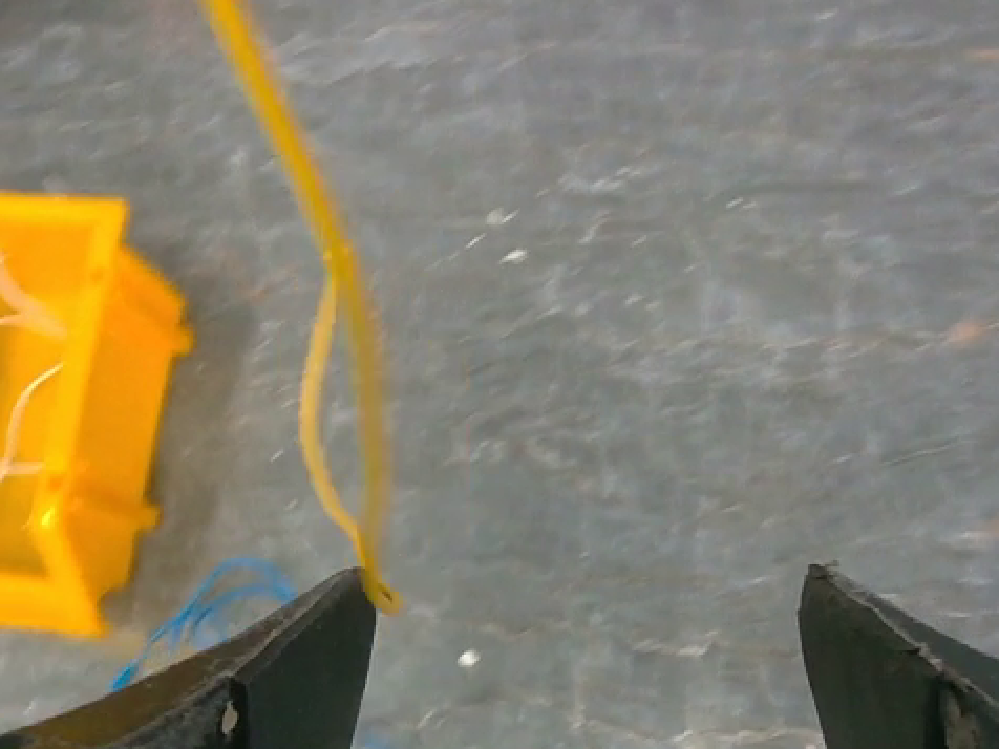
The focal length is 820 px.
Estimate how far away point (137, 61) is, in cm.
45.1
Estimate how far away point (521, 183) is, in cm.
43.1
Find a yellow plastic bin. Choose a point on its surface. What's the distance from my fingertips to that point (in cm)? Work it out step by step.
Where the fingertips would meet: at (584, 592), depth: about 14.9 cm
Yellow plastic bin: at (80, 439), depth: about 32.7 cm
Forward = object depth - fingertip depth = 32.7 - 14.9 = 17.8 cm
Right of the fingertips: about -20.5 cm
Down from the fingertips: about -3.9 cm
Distance = sqrt(forward^2 + right^2 + down^2) = sqrt(17.8^2 + (-20.5)^2 + (-3.9)^2) = 27.4 cm
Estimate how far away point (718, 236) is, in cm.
42.3
